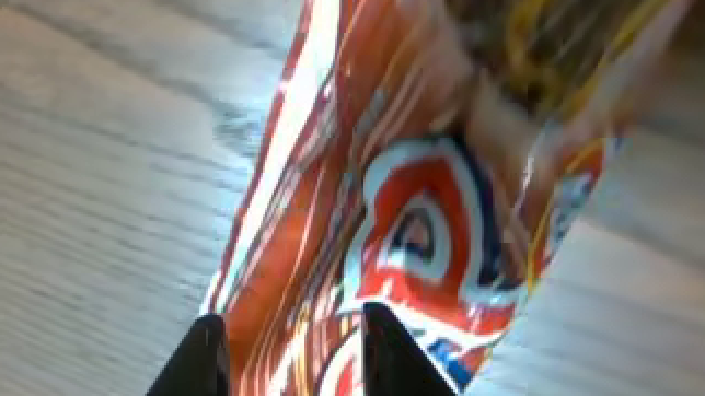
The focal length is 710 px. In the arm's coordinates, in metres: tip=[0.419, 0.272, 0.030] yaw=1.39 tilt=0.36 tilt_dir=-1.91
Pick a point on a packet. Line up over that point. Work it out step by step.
Packet: pixel (460, 156)
Spot straight below the gripper: (303, 316)
Error right in the picture ≈ 0.019 m
Error up in the picture ≈ 0.028 m
Picture right, in the arm's axes = (cos(yaw), sin(yaw)) = (cos(1.39), sin(1.39)) = (0.180, 0.984)
Picture up, in the arm's axes = (-sin(yaw), cos(yaw)) = (-0.984, 0.180)
Move = error right * picture right + error up * picture up = 0.019 * (0.180, 0.984) + 0.028 * (-0.984, 0.180) = (-0.024, 0.024) m
Target = tip + move = (0.419, 0.272) + (-0.024, 0.024) = (0.395, 0.296) m
Distance to move = sqrt((-0.024)^2 + 0.024^2) = 0.034 m
Already lined up (within 0.02 m)? 0.034 >= 0.02, so no
